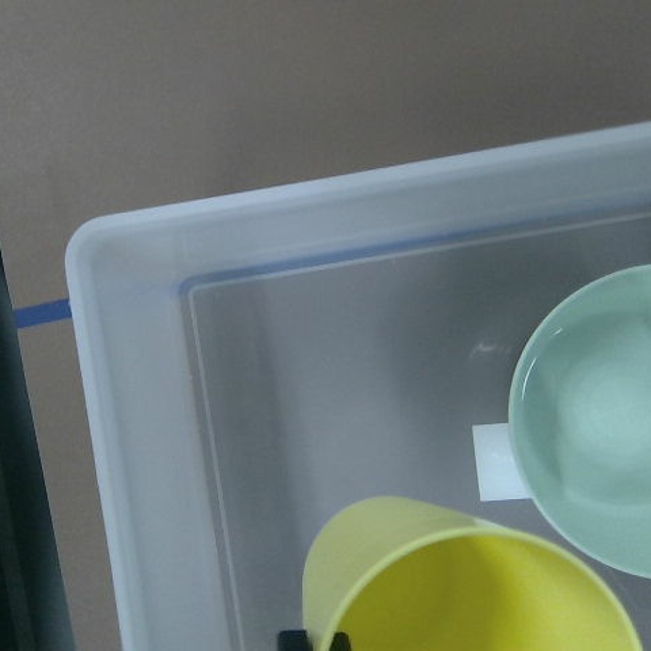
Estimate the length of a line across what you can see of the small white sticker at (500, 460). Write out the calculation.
Physical span: about 3.4 cm
Edge pixels: (496, 424), (505, 499)
Apparent span = sqrt((505 - 496)^2 + (499 - 424)^2) = 76 px
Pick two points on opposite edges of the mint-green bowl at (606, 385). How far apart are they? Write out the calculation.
Physical span: about 11.0 cm
Edge pixels: (604, 278), (604, 562)
Apparent span = 562 - 278 = 284 px
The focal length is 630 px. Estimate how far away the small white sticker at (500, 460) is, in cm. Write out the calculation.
Depth = focal length * physical span / apparent span = 630 * 3.4 / 76 = 28.2 cm
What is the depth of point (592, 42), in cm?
28.0
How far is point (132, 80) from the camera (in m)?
0.304
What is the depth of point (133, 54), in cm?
30.4
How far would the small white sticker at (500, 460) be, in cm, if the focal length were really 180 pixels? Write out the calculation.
Depth = focal length * physical span / apparent span = 180 * 3.4 / 76 = 8.1 cm
